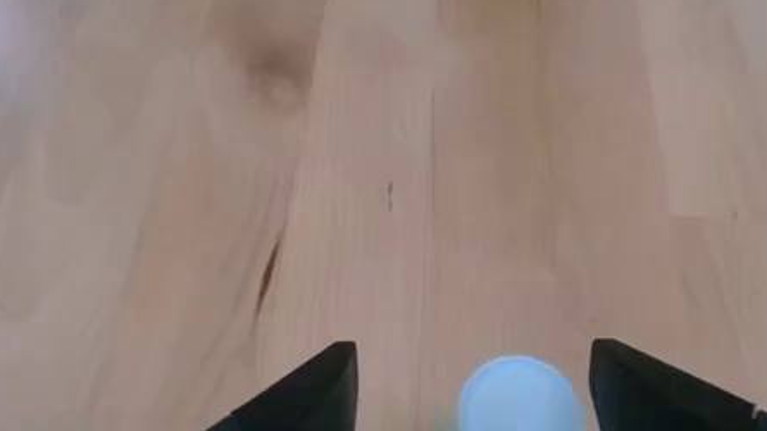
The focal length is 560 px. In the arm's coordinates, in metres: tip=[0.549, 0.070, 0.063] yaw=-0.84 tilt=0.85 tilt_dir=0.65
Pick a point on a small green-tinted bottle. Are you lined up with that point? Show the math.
Small green-tinted bottle: at (519, 428)
Spot straight below the gripper: (480, 379)
Error right in the image ≈ 0.008 m
Error up in the image ≈ -0.009 m
Image right, in the arm's axes = (cos(yaw), sin(yaw)) = (cos(-0.84), sin(-0.84)) = (0.667, -0.745)
Image up, in the arm's axes = (-sin(yaw), cos(yaw)) = (0.745, 0.667)
Move = error right * image right + error up * image up = 0.008 * (0.667, -0.745) + (-0.009) * (0.745, 0.667) = (-0.001, -0.012) m
New position = tip + move = (0.549, 0.070) + (-0.001, -0.012) = (0.548, 0.058) m
Distance to move = sqrt((-0.001)^2 + (-0.012)^2) = 0.012 m
Lined up (within 0.02 m)? 0.012 < 0.02, so yes
